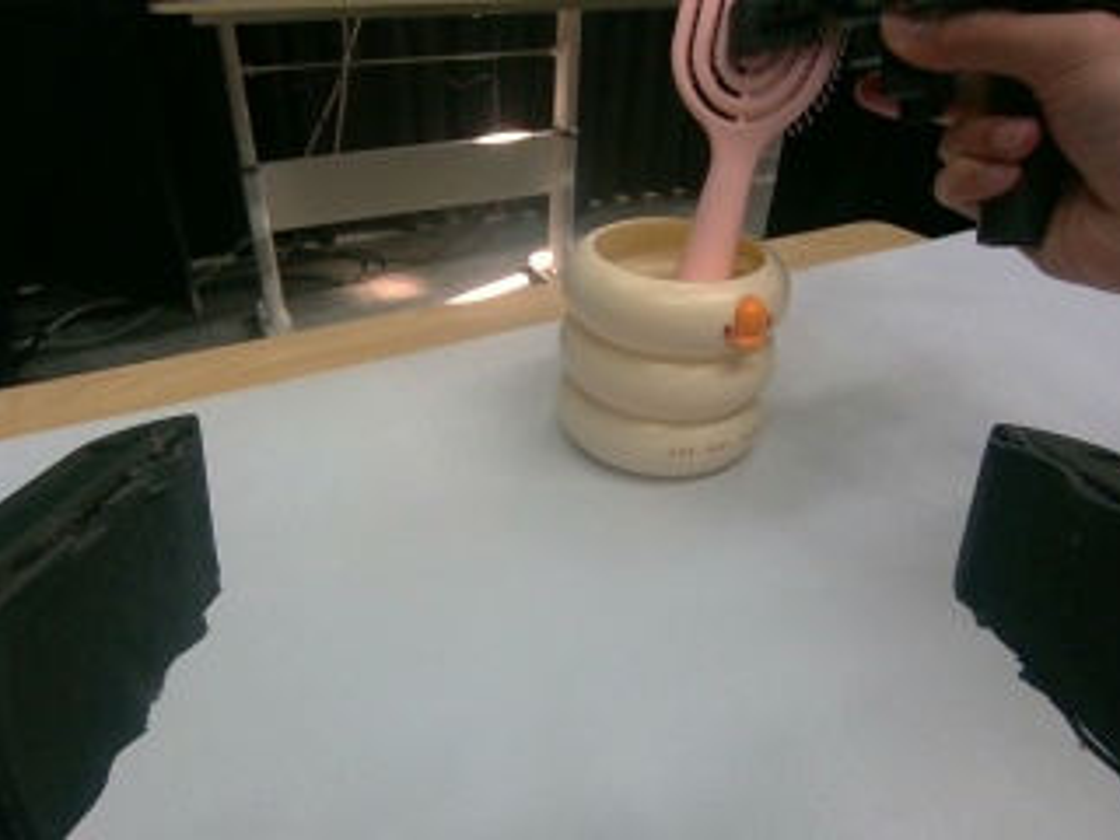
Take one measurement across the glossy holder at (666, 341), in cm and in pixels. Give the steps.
Real size ~ 9.2 cm
Edge pixels: (565, 325), (767, 371)
Size in pixels = sqrt((767 - 565)**2 + (371 - 325)**2) = 207 px
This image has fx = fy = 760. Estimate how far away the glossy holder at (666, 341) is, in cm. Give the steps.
Depth = focal length * real size / size in pixels = 760 * 9.2 / 207 = 33.8 cm
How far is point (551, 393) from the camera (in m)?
0.42
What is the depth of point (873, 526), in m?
0.33
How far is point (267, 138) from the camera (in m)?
1.88
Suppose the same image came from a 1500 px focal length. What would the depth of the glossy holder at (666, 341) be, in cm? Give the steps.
Depth = focal length * real size / size in pixels = 1500 * 9.2 / 207 = 66.7 cm
